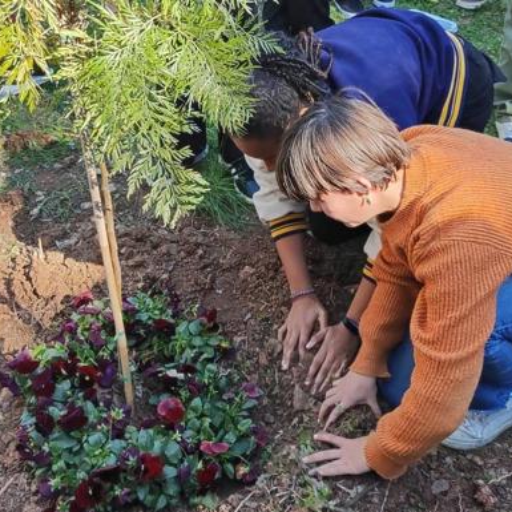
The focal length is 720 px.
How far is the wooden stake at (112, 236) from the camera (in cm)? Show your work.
Opposite edges: (101, 162), (121, 292)
Physical span ~ 35.2 cm
Span in the image = sqrt((121 - 101)**2 + (292 - 162)**2) = 132 px
Depth = focal length * physical span / span in the image = 720 * 35.2 / 132 = 192.0 cm
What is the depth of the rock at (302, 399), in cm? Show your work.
Opposite edges: (299, 383), (299, 411)
Physical span ~ 8.8 cm
Span in the image = 411 - 383 = 28 px
Depth = focal length * physical span / span in the image = 720 * 8.8 / 28 = 226.3 cm
